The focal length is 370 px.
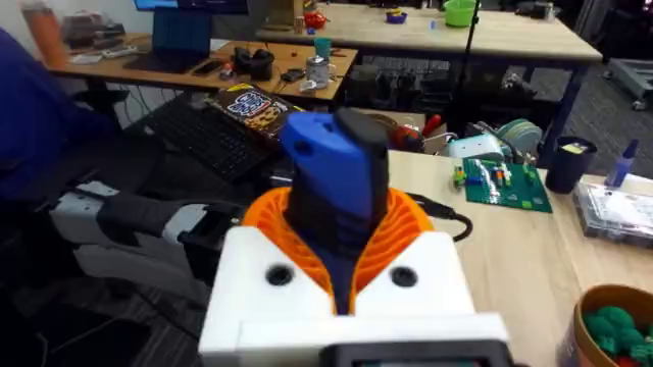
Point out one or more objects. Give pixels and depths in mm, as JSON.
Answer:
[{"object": "orange bucket", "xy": [586, 326], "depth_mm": 460}]

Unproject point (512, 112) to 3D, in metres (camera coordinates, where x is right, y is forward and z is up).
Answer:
(1.045, 2.145, 0.378)

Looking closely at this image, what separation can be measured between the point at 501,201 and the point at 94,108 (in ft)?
6.063

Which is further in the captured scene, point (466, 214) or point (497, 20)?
point (497, 20)

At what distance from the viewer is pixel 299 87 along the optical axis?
1482 millimetres

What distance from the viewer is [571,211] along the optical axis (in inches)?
28.84

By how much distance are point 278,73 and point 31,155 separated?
1042mm

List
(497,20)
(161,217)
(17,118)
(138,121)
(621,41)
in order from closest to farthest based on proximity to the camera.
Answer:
(161,217) → (17,118) → (497,20) → (138,121) → (621,41)

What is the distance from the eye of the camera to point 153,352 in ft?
4.692

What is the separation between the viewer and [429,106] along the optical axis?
2.711m

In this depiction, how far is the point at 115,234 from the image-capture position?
1.404ft

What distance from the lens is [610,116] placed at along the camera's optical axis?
9.710 feet

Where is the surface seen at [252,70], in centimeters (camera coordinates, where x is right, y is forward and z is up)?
(-32.4, 154.6, 44.6)

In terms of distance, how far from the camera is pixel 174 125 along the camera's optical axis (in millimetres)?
1012

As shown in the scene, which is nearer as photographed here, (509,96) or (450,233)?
(450,233)

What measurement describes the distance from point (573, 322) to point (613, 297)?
81 millimetres

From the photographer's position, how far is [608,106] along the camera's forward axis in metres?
3.103

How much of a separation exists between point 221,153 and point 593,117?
3131 mm
